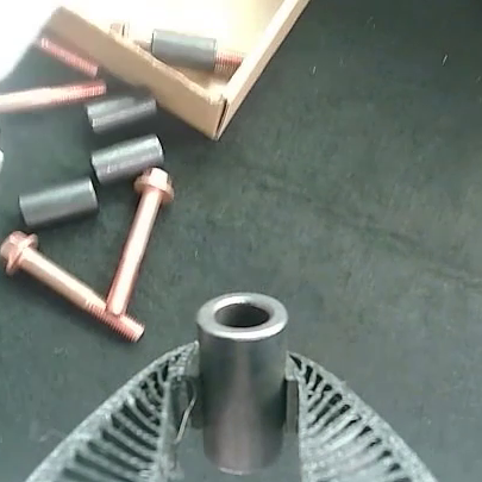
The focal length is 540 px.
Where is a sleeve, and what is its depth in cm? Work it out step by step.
Position in the image: (243, 399)
Endpoints: (237, 474), (244, 293)
Apparent size = sqrt((244 - 237)^2 + (474 - 293)^2) = 181 px
True size ≈ 4.3 cm
Depth = focal length * true size / apparent size = 540 * 4.3 / 181 = 12.8 cm
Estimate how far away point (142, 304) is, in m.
0.29
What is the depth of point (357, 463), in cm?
9.4
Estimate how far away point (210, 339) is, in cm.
11.6
